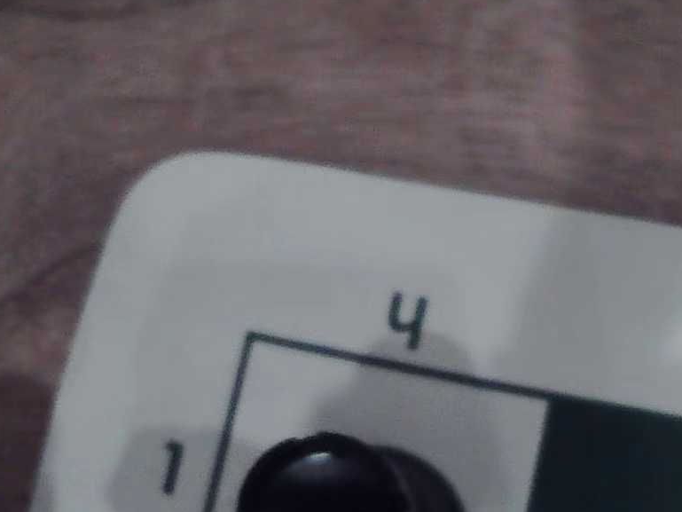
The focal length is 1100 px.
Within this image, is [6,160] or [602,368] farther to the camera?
[6,160]

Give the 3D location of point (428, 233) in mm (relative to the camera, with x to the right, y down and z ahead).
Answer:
(11, -3, 135)

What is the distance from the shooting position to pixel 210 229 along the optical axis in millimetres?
141

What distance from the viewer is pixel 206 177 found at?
0.143 metres

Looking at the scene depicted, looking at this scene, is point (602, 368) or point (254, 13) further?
point (254, 13)

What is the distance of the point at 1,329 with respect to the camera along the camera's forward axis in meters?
0.144

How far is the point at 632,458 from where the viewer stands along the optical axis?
12.2 centimetres

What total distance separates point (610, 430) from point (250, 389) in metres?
0.044

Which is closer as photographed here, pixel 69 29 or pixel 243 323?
pixel 243 323

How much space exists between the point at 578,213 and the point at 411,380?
0.095 ft

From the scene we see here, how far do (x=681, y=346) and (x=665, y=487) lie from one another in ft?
0.056

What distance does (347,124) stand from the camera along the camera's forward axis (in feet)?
0.469

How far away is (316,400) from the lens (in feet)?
0.431

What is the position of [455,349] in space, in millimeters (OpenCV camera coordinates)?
(14, 11, 130)

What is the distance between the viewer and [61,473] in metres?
0.135

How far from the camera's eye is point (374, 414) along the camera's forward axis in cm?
13.0

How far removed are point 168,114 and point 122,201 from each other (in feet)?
0.045

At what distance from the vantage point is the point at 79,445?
13.5 centimetres

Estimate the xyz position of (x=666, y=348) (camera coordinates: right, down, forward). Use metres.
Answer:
(0.038, 0.011, 0.125)

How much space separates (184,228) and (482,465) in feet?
0.161
